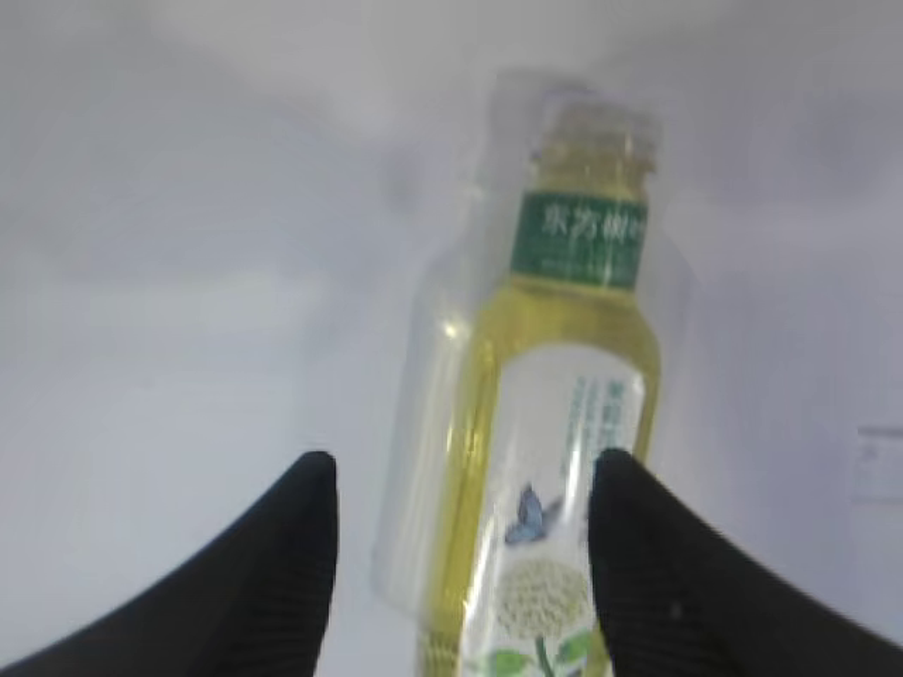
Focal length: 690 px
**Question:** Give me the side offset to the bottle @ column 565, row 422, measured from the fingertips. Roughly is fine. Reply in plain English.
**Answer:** Taken left-right from the claw, the bottle @ column 565, row 422 is located 30 mm to the right.

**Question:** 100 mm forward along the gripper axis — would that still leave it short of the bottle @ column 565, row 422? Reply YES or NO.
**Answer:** NO

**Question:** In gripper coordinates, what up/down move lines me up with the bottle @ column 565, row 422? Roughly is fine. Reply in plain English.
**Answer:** The TCP, moving up or down in the gripper's frame to center on the bottle @ column 565, row 422, needs to go 27 mm down.

